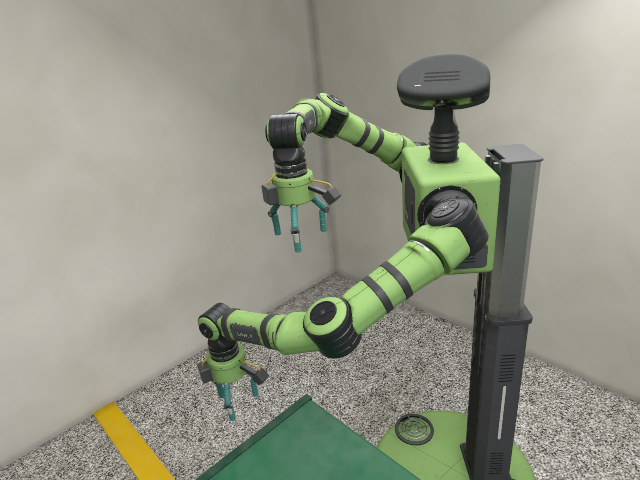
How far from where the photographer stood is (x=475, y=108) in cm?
199.2

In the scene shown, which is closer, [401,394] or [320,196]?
[401,394]

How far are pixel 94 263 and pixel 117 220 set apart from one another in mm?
210

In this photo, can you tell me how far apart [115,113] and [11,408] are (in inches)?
51.27

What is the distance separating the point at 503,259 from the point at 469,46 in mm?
1199

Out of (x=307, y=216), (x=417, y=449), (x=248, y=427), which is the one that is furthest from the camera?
(x=307, y=216)

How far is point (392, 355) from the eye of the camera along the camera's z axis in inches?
92.89

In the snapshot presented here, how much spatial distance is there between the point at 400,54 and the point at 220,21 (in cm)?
84.5

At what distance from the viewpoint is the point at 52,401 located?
2.035m

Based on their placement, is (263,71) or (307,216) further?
(307,216)

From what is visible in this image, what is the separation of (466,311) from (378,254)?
614 mm

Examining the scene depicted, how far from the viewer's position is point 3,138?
1660 mm

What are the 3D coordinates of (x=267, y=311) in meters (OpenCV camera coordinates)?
(-0.320, 0.436, 2.812)

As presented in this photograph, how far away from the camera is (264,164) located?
98.57 inches

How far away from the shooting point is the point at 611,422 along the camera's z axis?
187.8 centimetres

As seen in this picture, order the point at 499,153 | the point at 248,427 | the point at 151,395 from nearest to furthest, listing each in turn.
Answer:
the point at 499,153
the point at 248,427
the point at 151,395

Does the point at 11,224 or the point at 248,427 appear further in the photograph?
the point at 248,427

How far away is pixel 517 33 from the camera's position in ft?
5.766

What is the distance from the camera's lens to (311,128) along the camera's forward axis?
975mm

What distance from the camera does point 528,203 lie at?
1.019 meters

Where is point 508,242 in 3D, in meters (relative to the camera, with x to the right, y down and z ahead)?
(0.434, 0.006, 1.063)

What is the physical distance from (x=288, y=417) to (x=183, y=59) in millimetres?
1645

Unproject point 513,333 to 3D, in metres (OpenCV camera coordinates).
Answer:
(0.487, 0.235, 1.161)
